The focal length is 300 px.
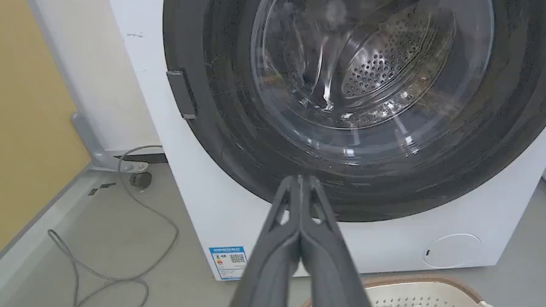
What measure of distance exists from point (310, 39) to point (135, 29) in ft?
0.703

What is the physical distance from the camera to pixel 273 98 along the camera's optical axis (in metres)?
0.439

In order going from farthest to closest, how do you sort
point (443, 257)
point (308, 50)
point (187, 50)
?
1. point (443, 257)
2. point (308, 50)
3. point (187, 50)

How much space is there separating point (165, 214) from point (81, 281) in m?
0.257

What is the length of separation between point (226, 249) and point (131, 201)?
55.0cm

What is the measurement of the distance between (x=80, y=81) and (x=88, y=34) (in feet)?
0.531

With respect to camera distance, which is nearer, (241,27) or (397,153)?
(241,27)

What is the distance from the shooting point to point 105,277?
2.504 feet

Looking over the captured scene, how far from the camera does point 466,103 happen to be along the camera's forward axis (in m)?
0.391

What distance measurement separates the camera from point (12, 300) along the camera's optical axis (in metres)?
0.747

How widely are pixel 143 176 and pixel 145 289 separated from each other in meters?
0.443

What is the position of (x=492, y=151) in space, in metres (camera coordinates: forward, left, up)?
(0.386, -0.304, 0.004)

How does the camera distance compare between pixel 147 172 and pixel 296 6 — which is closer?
pixel 296 6

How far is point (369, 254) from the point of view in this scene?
574 millimetres

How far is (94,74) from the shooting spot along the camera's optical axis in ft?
3.272

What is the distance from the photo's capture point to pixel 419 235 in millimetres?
536

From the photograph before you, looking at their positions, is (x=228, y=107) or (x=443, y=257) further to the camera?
(x=443, y=257)

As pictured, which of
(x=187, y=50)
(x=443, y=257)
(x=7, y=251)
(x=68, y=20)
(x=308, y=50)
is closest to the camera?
(x=187, y=50)

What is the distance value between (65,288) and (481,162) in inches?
36.48

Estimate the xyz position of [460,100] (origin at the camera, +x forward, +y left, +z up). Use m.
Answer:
(0.400, -0.262, 0.076)

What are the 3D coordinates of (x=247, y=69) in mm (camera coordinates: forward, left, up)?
(407, 33, 110)

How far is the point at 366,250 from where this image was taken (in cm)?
56.8

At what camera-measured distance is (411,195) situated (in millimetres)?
436
